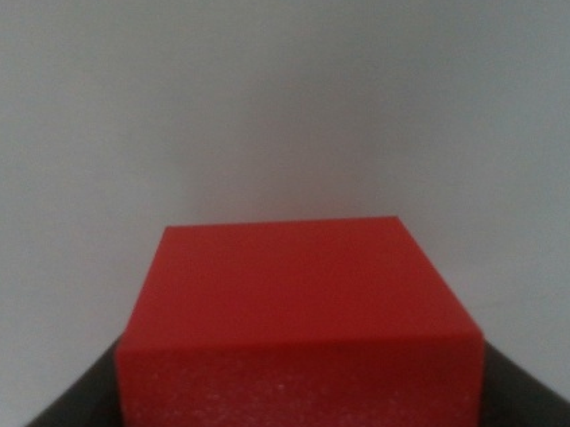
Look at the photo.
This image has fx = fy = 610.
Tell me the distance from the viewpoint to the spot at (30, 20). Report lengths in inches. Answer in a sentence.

The camera is separated from the spot at (30, 20) by 5.0 in.

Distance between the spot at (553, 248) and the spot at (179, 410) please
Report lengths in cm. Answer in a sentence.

The real-world distance between the spot at (553, 248) and the spot at (179, 410) is approximately 10.6 cm.

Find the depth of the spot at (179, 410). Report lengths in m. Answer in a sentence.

The spot at (179, 410) is at a depth of 0.083 m.

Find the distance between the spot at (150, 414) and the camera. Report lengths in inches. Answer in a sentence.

The camera is separated from the spot at (150, 414) by 3.3 in.

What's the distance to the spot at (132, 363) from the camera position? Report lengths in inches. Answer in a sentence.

The spot at (132, 363) appears at a camera distance of 3.2 in.

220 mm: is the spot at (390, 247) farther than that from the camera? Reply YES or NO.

NO.

